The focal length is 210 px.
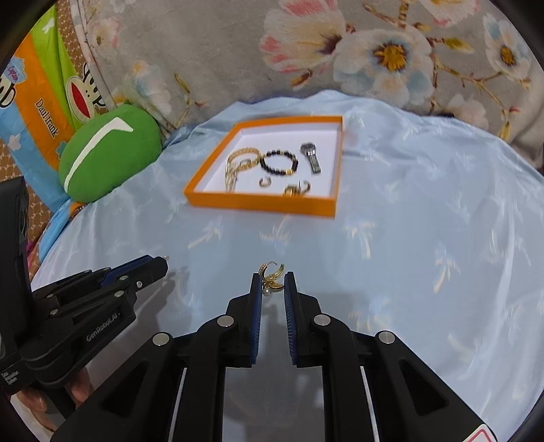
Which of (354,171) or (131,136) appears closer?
(354,171)

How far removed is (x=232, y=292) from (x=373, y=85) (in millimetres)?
450

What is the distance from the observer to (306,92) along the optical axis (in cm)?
38.7

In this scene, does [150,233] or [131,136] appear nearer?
[150,233]

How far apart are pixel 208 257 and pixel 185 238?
0.05 m

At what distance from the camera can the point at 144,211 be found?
1.035 feet

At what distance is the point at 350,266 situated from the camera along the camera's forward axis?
0.18 metres

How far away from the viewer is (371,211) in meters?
0.23

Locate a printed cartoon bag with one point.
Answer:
(41, 102)

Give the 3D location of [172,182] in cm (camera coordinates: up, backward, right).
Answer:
(8.6, -35.3, -18.9)

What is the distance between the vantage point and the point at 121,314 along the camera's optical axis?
89 mm

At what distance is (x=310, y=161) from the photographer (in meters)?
0.30

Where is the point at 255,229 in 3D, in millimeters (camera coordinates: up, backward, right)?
(-1, -241, -21)

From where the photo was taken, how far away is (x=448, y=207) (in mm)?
199

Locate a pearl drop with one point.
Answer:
[272, 277]

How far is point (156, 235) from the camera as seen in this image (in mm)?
267

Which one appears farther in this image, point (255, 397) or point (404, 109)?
point (404, 109)

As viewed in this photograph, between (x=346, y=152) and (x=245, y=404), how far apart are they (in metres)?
0.35

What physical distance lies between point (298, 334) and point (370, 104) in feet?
1.34
